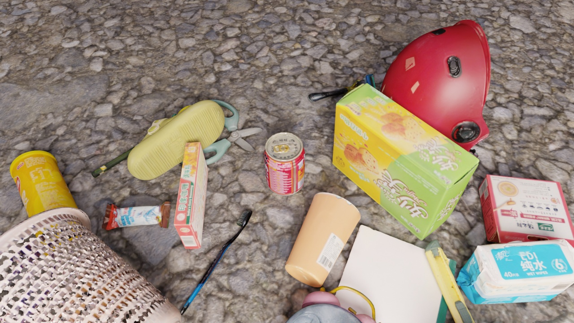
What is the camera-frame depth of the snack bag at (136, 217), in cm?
66.7
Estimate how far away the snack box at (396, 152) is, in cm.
63.6
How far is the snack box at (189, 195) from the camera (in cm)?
65.9
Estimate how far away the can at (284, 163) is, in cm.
67.9
